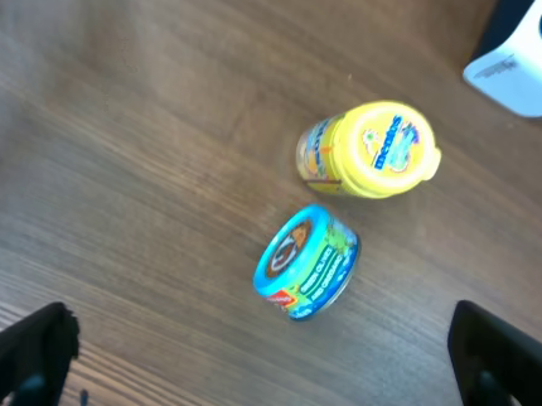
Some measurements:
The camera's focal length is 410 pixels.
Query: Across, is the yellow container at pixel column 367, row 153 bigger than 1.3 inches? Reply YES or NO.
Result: YES
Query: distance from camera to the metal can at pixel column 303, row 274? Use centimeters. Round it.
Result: It's 25 centimeters away.
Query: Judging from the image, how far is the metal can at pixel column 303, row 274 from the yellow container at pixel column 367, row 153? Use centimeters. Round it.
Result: I'd say 8 centimeters.
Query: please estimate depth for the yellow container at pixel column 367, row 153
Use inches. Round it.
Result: 9 inches, roughly.
